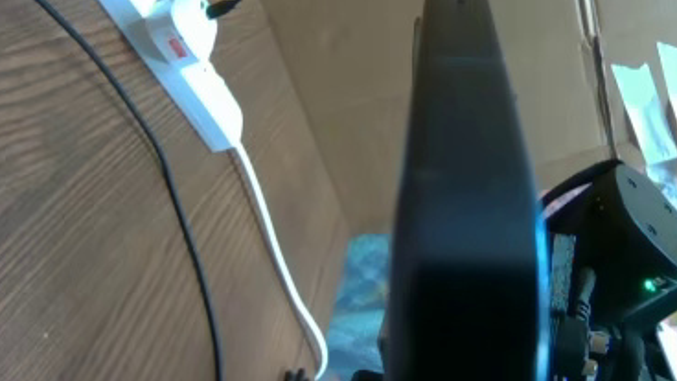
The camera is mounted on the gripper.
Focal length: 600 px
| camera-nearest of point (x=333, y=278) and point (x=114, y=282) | Point (x=114, y=282). |
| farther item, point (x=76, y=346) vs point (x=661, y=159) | Point (x=661, y=159). |
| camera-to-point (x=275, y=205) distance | 28.2 inches. |
